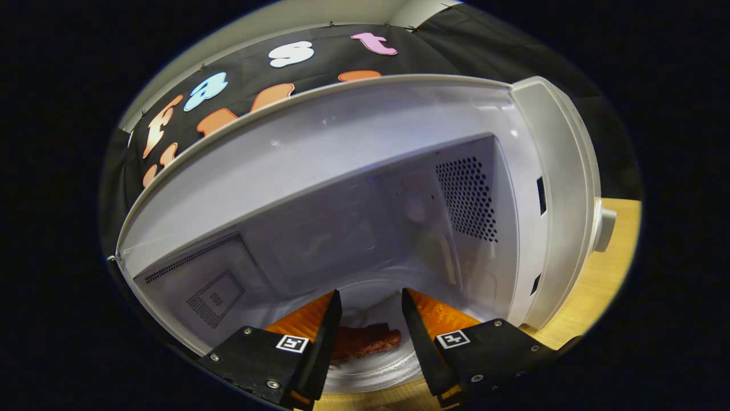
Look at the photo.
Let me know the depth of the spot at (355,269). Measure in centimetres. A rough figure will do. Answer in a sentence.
Along the camera's viewing axis, the spot at (355,269) is 29 cm out.
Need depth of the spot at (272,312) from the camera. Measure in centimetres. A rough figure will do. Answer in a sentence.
Measured from the camera, the spot at (272,312) is 23 cm away.
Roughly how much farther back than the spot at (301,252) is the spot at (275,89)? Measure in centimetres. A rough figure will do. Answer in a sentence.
Compared with the spot at (301,252), the spot at (275,89) is farther from the lens by 13 cm.
